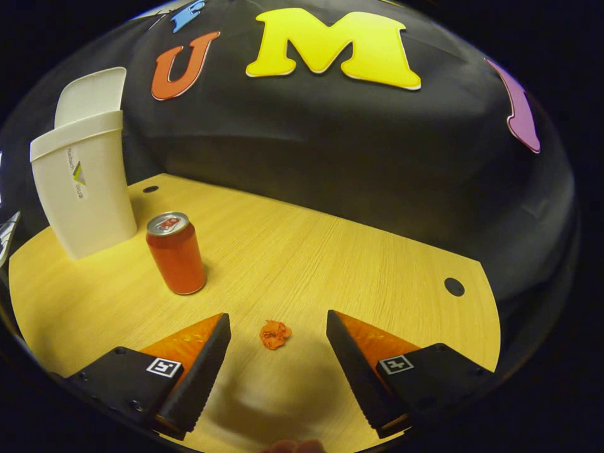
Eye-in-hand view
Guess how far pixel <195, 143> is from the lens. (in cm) 45.8
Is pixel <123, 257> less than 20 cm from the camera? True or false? False
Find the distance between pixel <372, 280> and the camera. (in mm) 309
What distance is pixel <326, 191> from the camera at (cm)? 44.0
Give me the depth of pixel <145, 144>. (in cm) 47.8
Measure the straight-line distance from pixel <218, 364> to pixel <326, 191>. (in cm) 41.1
